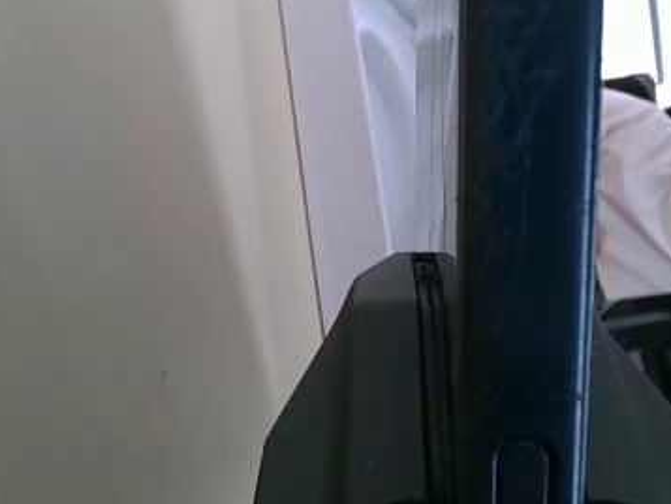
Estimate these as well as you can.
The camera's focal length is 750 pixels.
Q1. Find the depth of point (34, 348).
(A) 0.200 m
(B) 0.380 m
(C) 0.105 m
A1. C

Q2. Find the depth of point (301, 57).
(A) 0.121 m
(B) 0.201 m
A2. B

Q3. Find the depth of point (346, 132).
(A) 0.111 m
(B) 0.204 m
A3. B

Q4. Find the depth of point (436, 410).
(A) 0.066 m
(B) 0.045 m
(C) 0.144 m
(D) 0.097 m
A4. A

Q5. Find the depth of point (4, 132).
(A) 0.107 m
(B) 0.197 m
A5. A

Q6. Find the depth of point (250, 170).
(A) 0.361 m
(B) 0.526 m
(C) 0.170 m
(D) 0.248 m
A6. C

